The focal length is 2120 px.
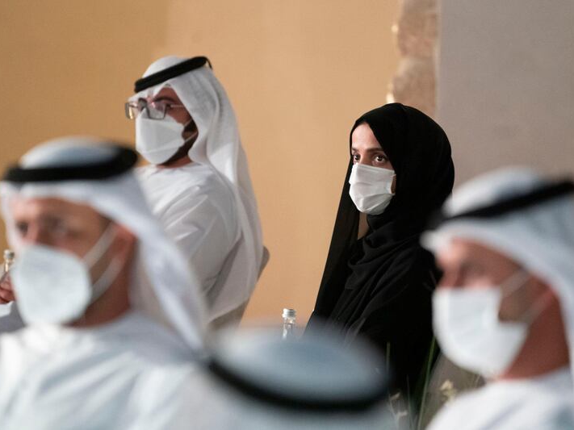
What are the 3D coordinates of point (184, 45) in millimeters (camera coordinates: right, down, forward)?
(-767, -1268, 15823)

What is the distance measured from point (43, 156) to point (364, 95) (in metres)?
10.1

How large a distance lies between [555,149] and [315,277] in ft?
14.7

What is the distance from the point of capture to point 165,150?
911 centimetres

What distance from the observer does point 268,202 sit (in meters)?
15.3

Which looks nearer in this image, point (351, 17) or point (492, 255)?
point (492, 255)

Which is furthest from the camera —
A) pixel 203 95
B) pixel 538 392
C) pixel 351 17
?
pixel 351 17

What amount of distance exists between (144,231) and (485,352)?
0.74 m

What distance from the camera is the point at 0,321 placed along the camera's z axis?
6944 millimetres

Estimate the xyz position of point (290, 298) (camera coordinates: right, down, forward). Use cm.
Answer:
(2, 60, 1511)

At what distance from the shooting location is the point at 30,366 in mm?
4181

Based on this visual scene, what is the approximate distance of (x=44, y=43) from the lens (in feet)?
53.4

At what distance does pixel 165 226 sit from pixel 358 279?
0.92m

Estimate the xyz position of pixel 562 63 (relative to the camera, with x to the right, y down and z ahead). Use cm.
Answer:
(137, -76, 1054)

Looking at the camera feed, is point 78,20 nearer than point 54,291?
No

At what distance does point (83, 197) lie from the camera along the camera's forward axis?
4302 millimetres

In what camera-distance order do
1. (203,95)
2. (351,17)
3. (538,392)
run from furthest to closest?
(351,17) > (203,95) > (538,392)

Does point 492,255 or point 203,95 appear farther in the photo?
point 203,95

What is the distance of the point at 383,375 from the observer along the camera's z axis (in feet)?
11.2

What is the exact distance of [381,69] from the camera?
47.0ft

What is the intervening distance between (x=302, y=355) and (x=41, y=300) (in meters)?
1.31

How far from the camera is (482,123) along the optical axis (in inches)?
423

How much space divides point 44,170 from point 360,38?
10295mm
